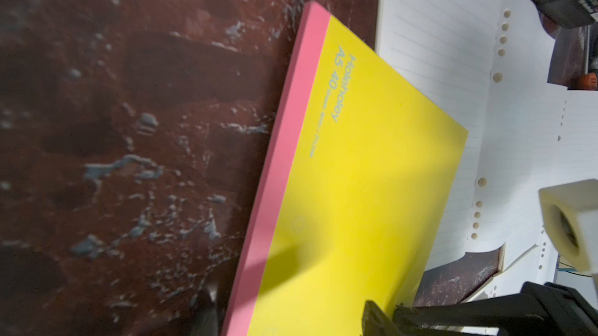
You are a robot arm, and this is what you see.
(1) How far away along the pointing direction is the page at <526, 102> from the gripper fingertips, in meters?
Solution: 0.192 meters
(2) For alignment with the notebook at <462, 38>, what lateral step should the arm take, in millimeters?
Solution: right: 123 millimeters
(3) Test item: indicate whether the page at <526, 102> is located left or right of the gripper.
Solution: right
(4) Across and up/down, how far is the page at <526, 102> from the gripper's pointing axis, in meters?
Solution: right: 0.249 meters, up: 0.042 meters
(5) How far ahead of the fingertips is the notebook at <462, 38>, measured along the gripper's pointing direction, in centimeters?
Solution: 12.9 centimeters
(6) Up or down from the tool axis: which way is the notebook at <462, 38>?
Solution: up
